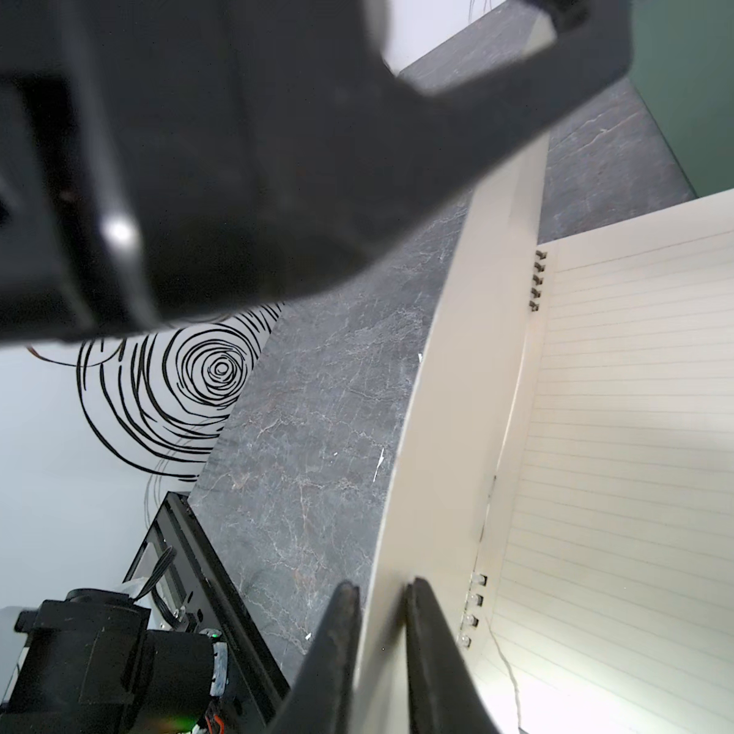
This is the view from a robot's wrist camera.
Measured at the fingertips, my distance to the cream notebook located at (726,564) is 153 mm.
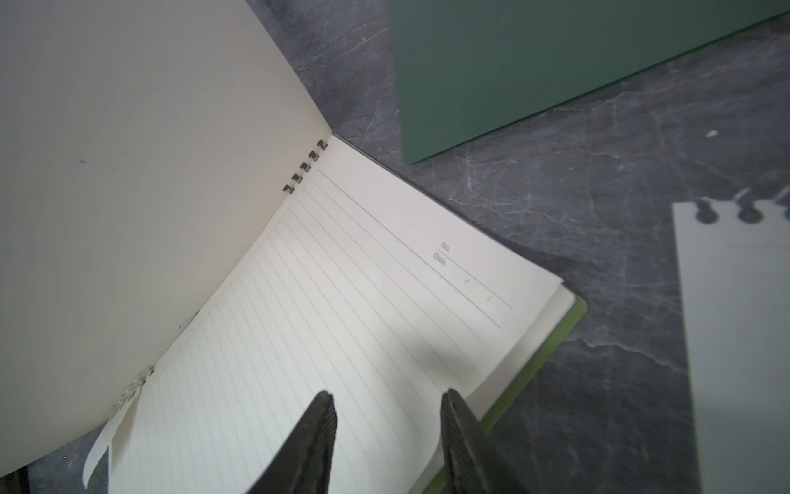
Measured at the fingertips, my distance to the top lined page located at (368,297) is 52 mm.
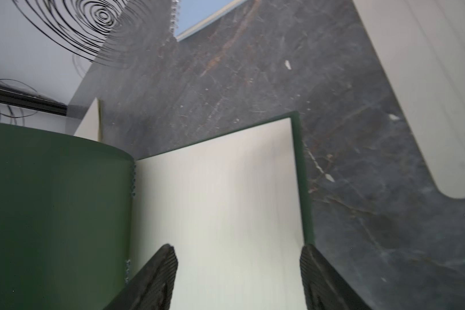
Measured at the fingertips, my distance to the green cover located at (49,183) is 197 mm.
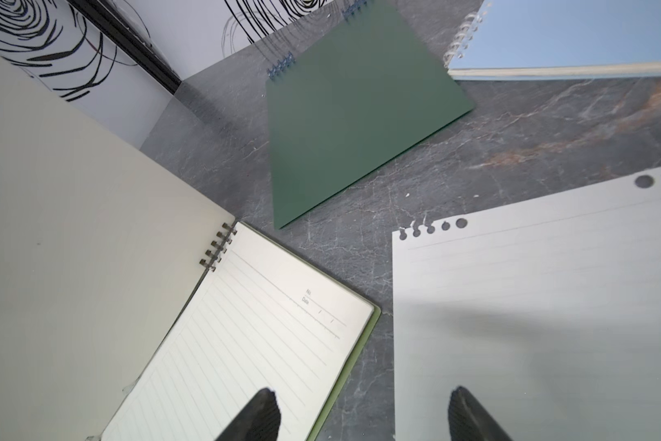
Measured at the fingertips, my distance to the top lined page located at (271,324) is 131 mm.
